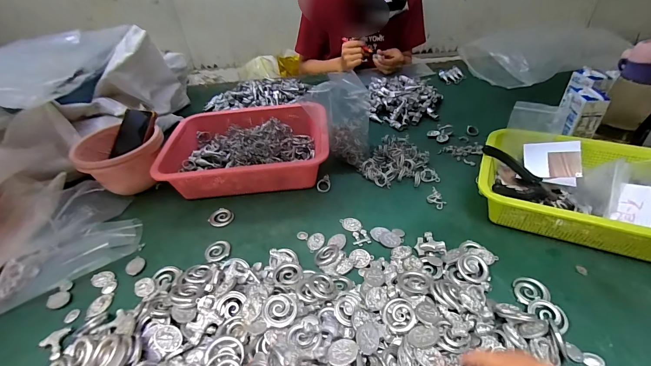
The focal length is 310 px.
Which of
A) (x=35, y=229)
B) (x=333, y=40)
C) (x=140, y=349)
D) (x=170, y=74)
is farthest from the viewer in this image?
(x=333, y=40)

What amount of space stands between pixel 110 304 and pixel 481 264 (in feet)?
1.622

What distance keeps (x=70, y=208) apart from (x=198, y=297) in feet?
0.949

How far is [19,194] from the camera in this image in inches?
20.94

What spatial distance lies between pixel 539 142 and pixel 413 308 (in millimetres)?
359

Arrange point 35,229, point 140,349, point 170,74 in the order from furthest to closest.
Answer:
point 170,74
point 35,229
point 140,349

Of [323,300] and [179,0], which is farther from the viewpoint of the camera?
[179,0]

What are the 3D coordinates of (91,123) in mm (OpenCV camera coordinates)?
(-466, -119, 625)

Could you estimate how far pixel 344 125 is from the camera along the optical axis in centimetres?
60.7

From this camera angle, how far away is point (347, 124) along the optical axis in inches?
24.20

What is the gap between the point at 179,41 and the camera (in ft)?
5.645

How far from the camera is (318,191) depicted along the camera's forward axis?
21.97 inches

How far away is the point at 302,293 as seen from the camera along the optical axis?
384mm

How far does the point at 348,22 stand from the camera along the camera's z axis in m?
0.999

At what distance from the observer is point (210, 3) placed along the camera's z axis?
5.493 feet

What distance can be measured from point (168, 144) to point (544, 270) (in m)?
0.630

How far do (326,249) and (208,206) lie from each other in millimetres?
234

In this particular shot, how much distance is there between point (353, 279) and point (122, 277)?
0.331m

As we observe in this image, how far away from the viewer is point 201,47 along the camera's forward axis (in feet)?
5.807

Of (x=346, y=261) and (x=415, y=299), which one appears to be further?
(x=346, y=261)

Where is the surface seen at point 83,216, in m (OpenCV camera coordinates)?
(-0.385, 0.053, 0.499)

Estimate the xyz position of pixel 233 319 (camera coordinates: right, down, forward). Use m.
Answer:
(-0.106, 0.158, 0.361)

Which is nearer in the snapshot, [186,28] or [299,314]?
[299,314]
